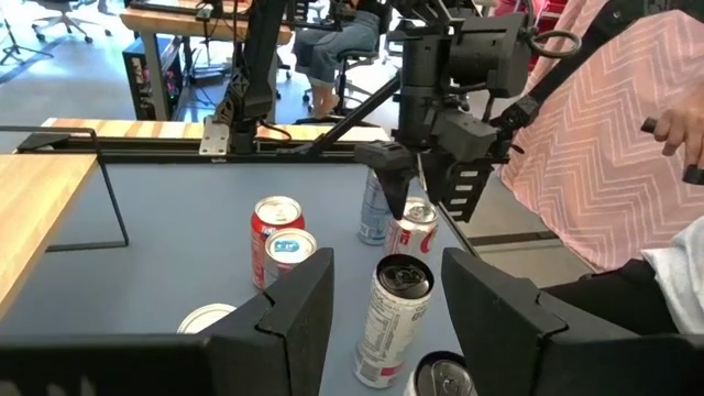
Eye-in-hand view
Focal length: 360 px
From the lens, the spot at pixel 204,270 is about 499 mm away.
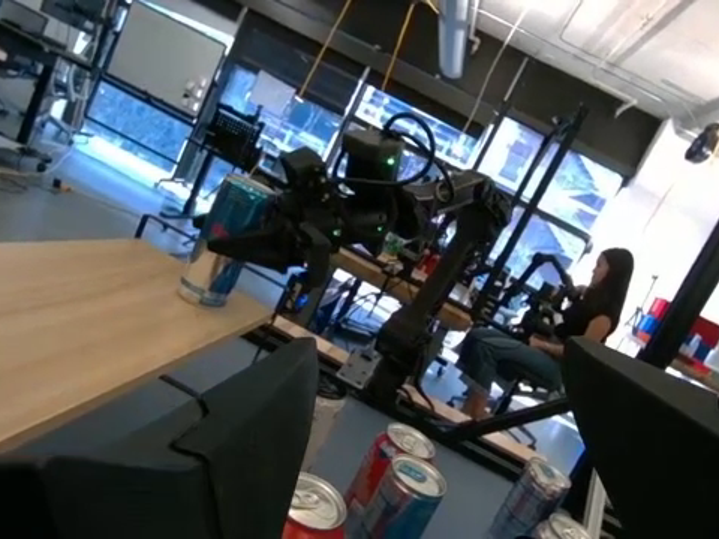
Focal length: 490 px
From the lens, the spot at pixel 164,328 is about 430 mm away.
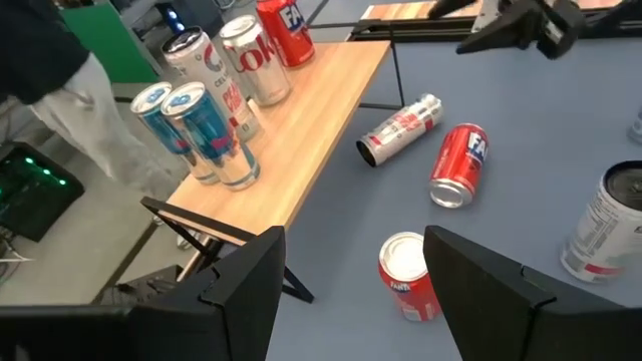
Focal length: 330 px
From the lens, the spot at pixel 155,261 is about 1396 mm away.
